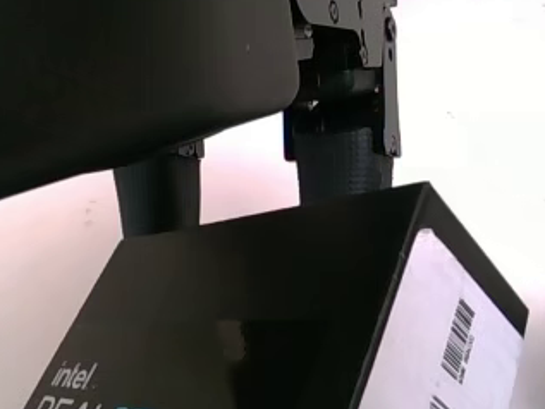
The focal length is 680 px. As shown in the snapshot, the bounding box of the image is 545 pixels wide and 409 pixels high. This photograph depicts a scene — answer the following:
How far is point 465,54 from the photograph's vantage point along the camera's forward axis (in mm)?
314

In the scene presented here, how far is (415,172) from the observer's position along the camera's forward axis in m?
0.271

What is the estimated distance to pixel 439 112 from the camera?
0.959ft

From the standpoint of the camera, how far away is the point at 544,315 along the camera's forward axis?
217 millimetres

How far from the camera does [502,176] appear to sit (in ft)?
0.862

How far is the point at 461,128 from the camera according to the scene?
284mm
